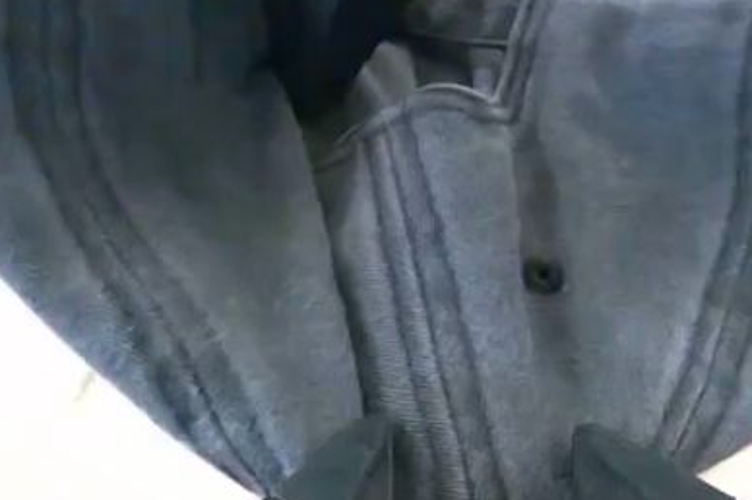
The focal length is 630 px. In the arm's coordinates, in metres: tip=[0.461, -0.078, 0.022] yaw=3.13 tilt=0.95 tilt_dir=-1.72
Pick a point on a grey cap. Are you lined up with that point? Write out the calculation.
Grey cap: at (605, 216)
Where the gripper would land if lowered vertically: (489, 448)
Gap right in the picture ≈ 0.026 m
Gap up in the picture ≈ 0.051 m
Picture right, in the arm's axes = (cos(yaw), sin(yaw)) = (cos(3.13), sin(3.13)) = (-1.000, 0.012)
Picture up, in the arm's axes = (-sin(yaw), cos(yaw)) = (-0.012, -1.000)
Move = gap right · picture right + gap up · picture up = 0.026 · (-1.000, 0.012) + 0.051 · (-0.012, -1.000) = (-0.027, -0.051) m
New position = tip + move = (0.461, -0.078) + (-0.027, -0.051) = (0.434, -0.129) m
Length of the move = √((-0.027)² + (-0.051)²) = 0.058 m
Lined up (within 0.02 m)? 0.058 ≥ 0.02, so no
